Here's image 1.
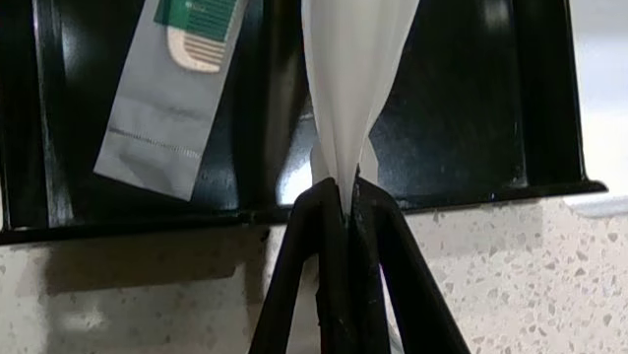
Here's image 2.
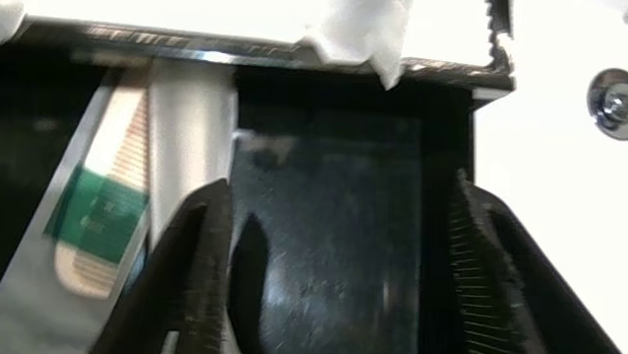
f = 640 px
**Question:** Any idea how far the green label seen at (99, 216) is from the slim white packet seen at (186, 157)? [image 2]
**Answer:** 3.8 cm.

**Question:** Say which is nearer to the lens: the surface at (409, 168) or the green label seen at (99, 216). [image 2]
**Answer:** The green label seen at (99, 216).

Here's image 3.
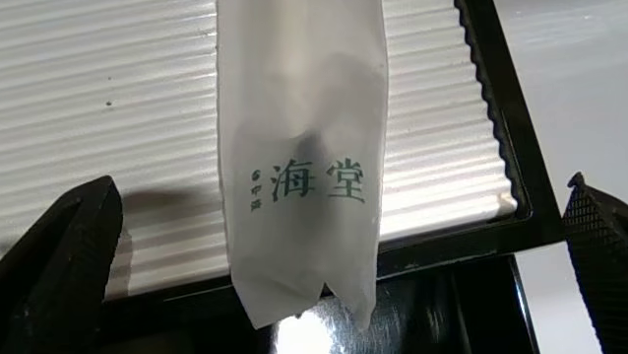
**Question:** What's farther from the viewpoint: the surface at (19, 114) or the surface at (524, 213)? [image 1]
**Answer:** The surface at (524, 213).

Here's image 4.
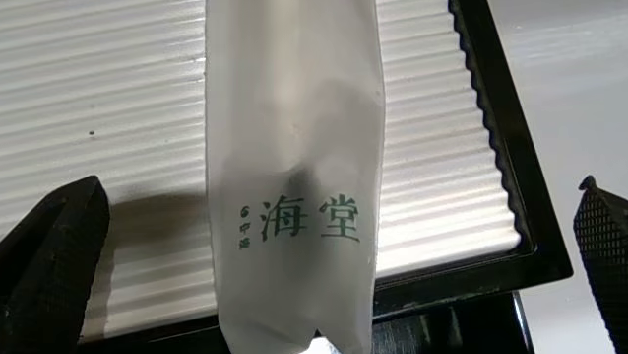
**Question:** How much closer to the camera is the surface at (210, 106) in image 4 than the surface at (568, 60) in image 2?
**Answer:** 34.0 cm.

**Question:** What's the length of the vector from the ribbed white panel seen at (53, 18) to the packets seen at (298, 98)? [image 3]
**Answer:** 6.4 cm.

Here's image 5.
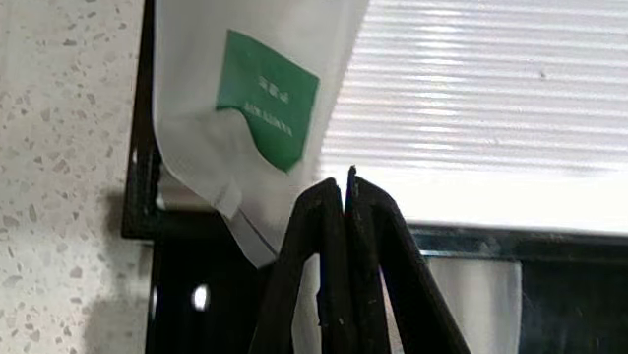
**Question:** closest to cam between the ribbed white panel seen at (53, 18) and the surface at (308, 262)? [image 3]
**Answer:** The surface at (308, 262).

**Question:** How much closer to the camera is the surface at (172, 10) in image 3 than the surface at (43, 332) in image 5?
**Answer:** 8.1 cm.

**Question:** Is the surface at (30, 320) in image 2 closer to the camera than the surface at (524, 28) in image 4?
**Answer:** Yes.

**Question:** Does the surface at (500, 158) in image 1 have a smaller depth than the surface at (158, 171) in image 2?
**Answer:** No.

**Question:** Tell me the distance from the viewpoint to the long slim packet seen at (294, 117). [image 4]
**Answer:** 13.3 cm.

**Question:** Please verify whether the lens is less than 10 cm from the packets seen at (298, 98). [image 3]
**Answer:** No.

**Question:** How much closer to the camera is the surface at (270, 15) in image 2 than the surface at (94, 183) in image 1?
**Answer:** 4.1 cm.

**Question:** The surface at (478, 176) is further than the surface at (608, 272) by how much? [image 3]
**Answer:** 4.7 cm.

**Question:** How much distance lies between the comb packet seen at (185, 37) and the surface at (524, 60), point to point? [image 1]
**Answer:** 13.6 cm.

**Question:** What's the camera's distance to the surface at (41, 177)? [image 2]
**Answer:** 22.6 cm.

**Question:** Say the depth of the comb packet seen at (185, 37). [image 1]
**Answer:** 25.3 cm.

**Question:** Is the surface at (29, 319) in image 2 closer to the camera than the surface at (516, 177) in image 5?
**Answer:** No.

